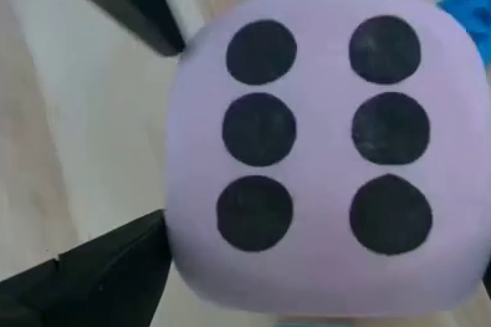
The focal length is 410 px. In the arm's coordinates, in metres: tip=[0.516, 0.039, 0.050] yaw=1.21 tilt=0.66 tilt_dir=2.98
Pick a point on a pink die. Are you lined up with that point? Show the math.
Pink die: pixel (332, 199)
Going straight down, the gripper lands at: (329, 227)
Error right in the picture ≈ 0.002 m
Error up in the picture ≈ 0.003 m
Picture right, in the arm's axes = (cos(yaw), sin(yaw)) = (cos(1.21), sin(1.21)) = (0.353, 0.936)
Picture up, in the arm's axes = (-sin(yaw), cos(yaw)) = (-0.936, 0.353)
Move = error right × picture right + error up × picture up = 0.002 × (0.353, 0.936) + 0.003 × (-0.936, 0.353) = (-0.002, 0.003) m
New position = tip + move = (0.516, 0.039) + (-0.002, 0.003) = (0.514, 0.042) m
Distance to move = √((-0.002)² + 0.003²) = 0.004 m
Lined up (within 0.02 m)? 0.004 < 0.02, so yes
